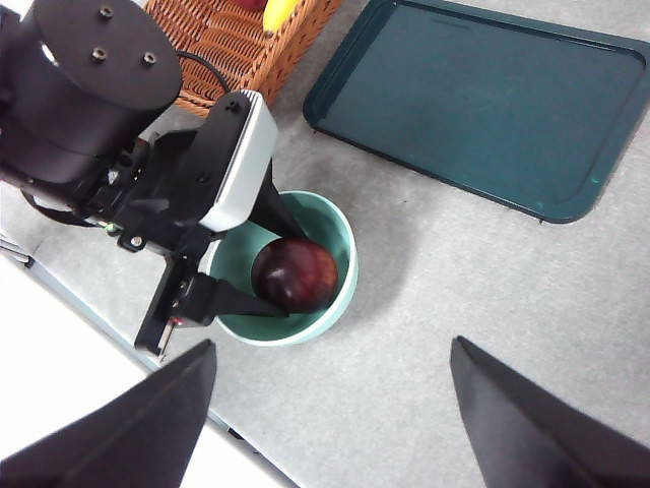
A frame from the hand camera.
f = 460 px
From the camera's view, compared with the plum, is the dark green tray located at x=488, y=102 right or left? Right
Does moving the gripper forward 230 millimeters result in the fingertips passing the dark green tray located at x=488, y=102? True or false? False
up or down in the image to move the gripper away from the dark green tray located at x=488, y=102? Down
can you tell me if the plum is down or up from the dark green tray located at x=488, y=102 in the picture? Down
